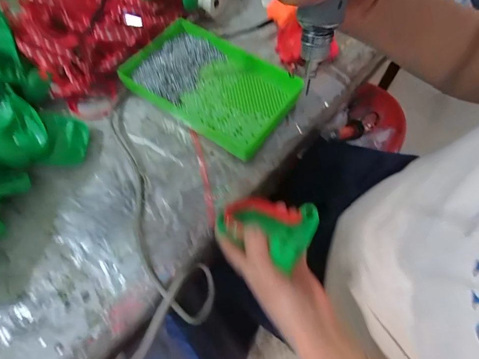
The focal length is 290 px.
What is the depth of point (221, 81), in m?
0.430
